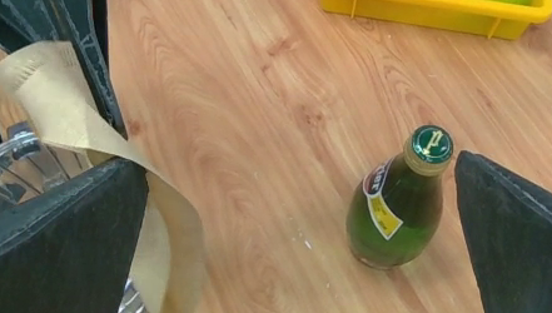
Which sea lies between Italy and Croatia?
The Adriatic Sea lies between Italy and Croatia.

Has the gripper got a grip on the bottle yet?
No, it isn't gripping it

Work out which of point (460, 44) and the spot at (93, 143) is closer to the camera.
spot at (93, 143)

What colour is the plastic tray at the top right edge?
Yellow

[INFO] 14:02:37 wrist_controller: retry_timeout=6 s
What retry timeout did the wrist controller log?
The wrist controller logged a retry timeout of 6 s.

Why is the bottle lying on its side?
It isn't; it's standing upright

